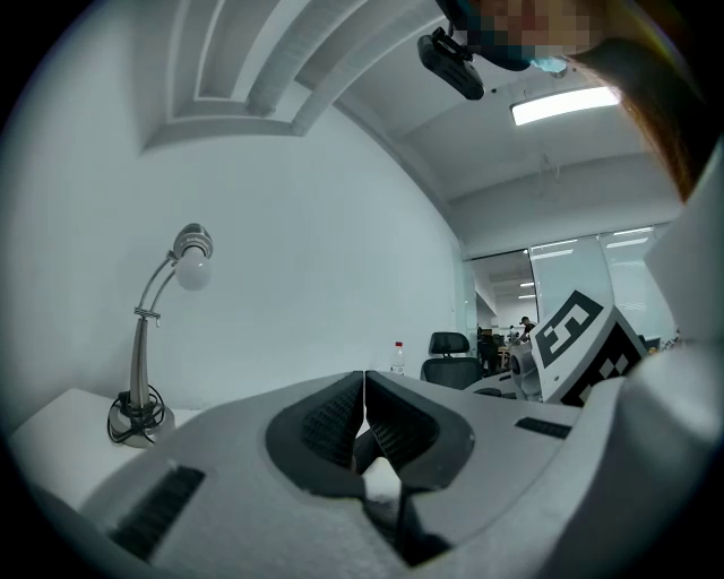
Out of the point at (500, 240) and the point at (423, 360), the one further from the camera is the point at (500, 240).
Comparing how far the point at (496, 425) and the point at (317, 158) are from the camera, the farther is the point at (317, 158).
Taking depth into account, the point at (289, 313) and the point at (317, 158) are 715 millimetres apart.
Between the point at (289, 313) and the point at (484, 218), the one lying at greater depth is the point at (484, 218).
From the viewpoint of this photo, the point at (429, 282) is 1314 millimetres away.
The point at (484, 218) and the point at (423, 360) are 2584 millimetres apart.
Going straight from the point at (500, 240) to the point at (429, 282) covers 1961 millimetres.
